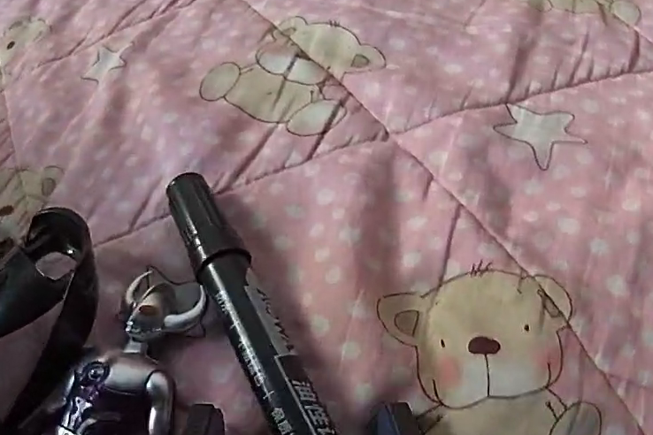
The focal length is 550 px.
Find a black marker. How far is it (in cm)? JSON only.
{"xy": [282, 391], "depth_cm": 12.1}
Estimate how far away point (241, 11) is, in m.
0.21
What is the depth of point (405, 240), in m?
0.14
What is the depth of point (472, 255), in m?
0.14
